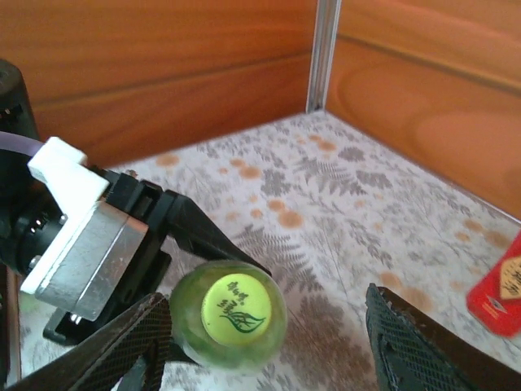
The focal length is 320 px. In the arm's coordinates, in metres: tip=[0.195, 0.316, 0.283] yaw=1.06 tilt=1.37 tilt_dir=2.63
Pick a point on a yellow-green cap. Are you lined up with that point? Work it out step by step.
Yellow-green cap: pixel (236, 311)
Spot straight below the gripper: below the image
Error right in the image ≈ -0.012 m
Error up in the image ≈ 0.018 m
Image right, in the arm's axes = (cos(yaw), sin(yaw)) = (cos(1.06), sin(1.06)) = (0.489, 0.872)
Image up, in the arm's axes = (-sin(yaw), cos(yaw)) = (-0.872, 0.489)
Move = error right × image right + error up × image up = -0.012 × (0.489, 0.872) + 0.018 × (-0.872, 0.489) = (-0.022, -0.002) m
Goal = tip + move = (0.195, 0.316) + (-0.022, -0.002) = (0.173, 0.314) m
Distance to move = √((-0.022)² + (-0.002)²) = 0.022 m
Lined up (within 0.02 m)? 0.022 ≥ 0.02, so no
